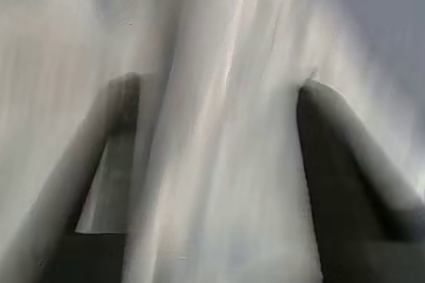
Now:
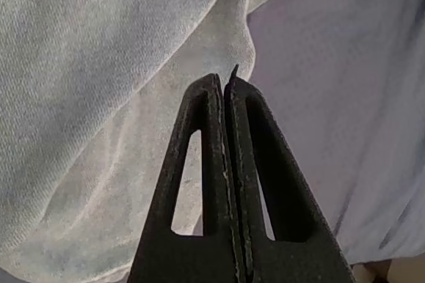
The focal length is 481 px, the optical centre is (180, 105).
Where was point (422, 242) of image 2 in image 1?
out of view
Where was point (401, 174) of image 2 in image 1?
out of view
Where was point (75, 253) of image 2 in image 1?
out of view
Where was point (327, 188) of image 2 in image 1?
out of view
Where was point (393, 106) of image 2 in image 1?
out of view
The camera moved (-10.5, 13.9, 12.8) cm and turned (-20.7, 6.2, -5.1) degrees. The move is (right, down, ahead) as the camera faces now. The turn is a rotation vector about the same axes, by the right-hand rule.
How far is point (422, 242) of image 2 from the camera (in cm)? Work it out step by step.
Same point in image 1: out of view, so can't triangulate
Estimated depth: about 60.6 cm
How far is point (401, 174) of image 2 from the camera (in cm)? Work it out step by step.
Same point in image 1: out of view, so can't triangulate
Estimated depth: about 50.0 cm
